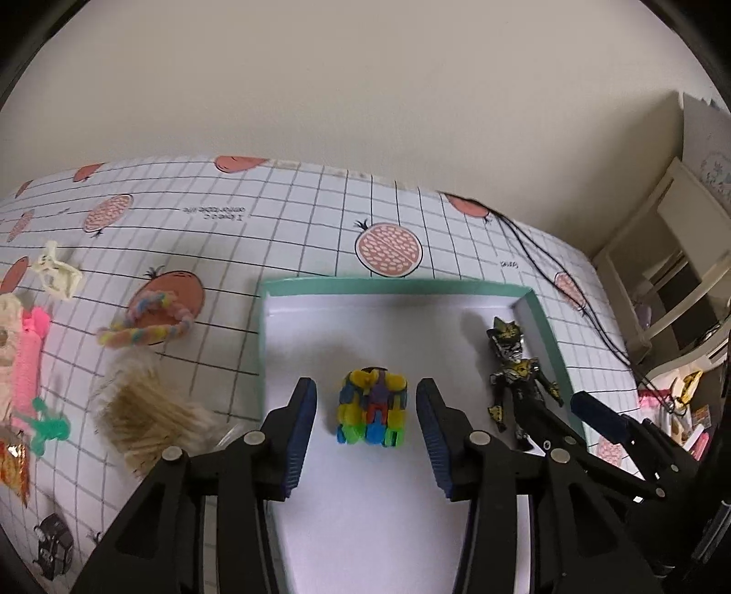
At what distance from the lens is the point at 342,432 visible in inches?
5.77

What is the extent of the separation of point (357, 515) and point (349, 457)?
0.124ft

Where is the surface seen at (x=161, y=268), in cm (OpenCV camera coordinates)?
(-16.9, -3.8, 18.7)

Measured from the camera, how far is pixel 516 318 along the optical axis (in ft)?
0.797

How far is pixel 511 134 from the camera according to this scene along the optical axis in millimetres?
284

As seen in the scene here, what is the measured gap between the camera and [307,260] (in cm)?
22.4

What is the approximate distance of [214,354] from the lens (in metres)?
0.167

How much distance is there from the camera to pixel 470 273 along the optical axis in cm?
26.2

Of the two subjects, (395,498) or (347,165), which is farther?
(347,165)

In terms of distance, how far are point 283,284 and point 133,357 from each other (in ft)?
0.348

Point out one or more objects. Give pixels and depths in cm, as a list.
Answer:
- desk (297, 220): 24.7 cm
- green-edged box (398, 287): 20.0 cm
- colourful block toy (373, 409): 13.3 cm

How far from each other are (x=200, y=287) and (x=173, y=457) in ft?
0.520

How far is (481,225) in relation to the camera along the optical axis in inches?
12.37

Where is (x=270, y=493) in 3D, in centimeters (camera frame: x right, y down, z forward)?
(-2.6, 5.0, 6.3)

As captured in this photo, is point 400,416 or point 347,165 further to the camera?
point 347,165

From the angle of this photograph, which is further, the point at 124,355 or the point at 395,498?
the point at 395,498

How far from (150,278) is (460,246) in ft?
0.976

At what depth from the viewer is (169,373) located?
0.152 metres
